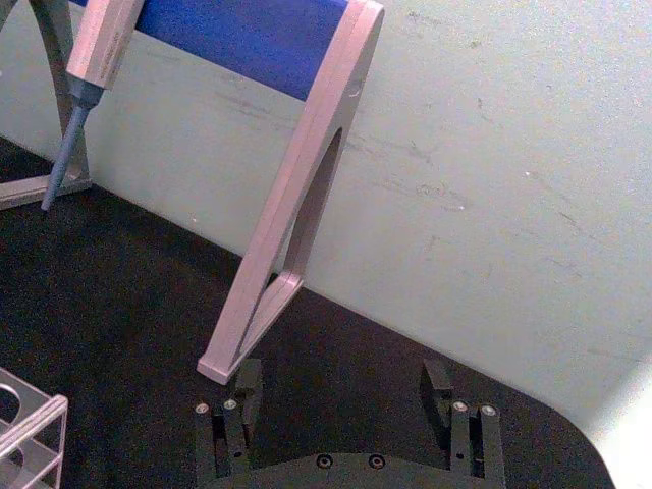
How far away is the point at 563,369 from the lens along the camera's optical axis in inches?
16.50

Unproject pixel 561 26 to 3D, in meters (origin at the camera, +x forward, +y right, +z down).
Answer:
(0.319, 0.191, -0.175)

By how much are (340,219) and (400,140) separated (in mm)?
101

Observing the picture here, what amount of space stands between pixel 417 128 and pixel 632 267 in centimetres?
23.8

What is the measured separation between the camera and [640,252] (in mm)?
362

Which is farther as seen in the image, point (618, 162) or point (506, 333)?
point (506, 333)

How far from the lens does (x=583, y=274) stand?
38.2 cm

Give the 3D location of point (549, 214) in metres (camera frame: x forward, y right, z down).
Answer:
(0.371, 0.211, -0.028)

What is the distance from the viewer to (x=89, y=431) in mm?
240

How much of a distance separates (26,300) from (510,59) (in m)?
0.435

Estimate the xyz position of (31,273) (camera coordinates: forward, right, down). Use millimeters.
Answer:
(330, -243, 24)

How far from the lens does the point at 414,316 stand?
44.2 centimetres

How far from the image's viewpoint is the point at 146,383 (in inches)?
11.01

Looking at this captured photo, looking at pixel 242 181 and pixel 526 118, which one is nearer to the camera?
pixel 526 118

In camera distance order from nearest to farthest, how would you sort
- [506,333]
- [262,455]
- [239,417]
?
[239,417], [262,455], [506,333]

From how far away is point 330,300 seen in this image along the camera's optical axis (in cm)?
46.0

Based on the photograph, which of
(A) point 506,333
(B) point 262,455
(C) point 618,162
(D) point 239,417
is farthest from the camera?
(A) point 506,333

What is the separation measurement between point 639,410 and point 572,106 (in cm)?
32.3

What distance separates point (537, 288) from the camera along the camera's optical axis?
0.398 m

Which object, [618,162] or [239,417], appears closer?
[239,417]

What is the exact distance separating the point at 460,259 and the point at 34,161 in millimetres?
516

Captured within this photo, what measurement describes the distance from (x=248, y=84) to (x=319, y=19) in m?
0.170

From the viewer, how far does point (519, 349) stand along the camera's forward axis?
424mm
